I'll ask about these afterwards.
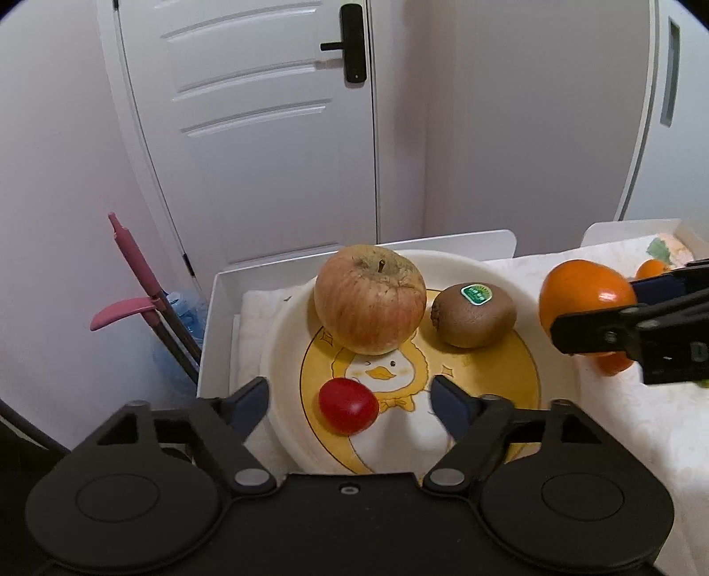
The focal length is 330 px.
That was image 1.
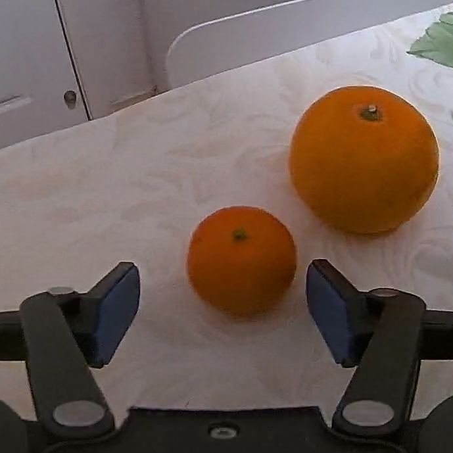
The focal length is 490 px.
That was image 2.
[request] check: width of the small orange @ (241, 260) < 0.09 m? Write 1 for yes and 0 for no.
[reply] 1
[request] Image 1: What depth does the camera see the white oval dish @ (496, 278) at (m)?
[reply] 0.238 m.
